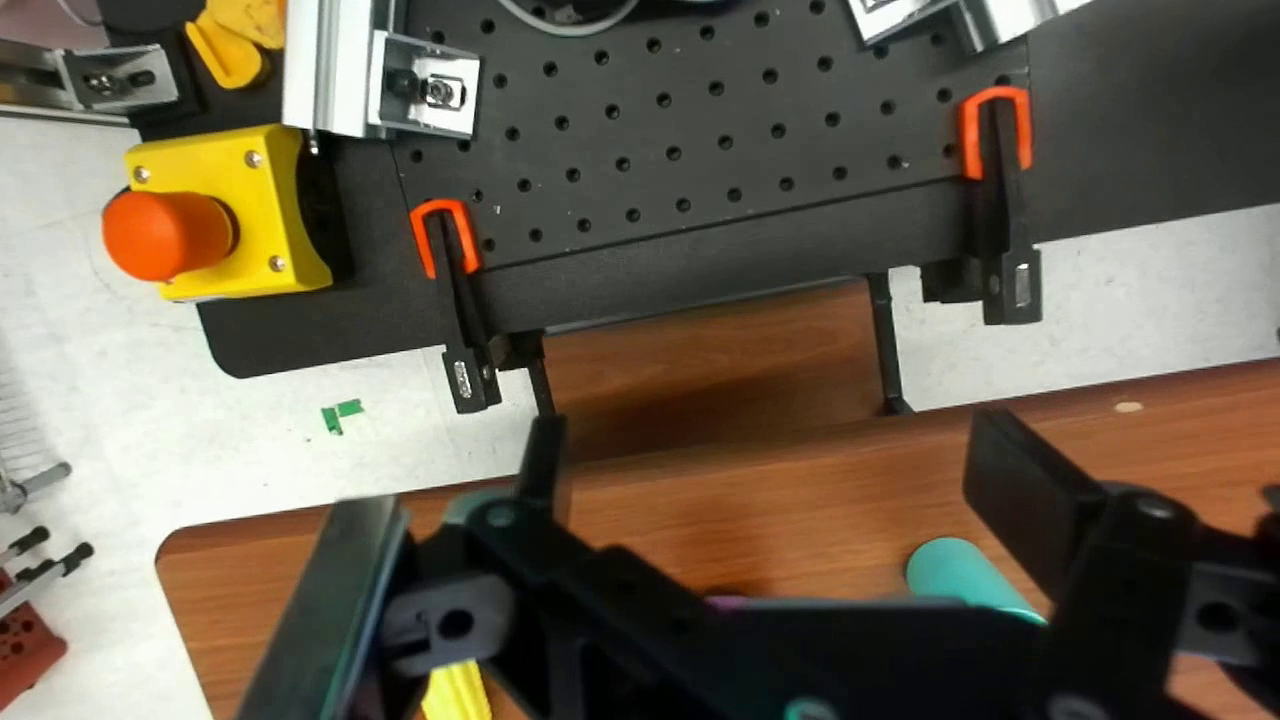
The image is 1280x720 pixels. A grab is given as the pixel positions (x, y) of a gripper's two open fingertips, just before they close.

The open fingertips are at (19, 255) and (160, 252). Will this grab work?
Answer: No

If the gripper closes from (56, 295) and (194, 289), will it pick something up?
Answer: No

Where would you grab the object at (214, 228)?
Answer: [[165, 163], [205, 296]]

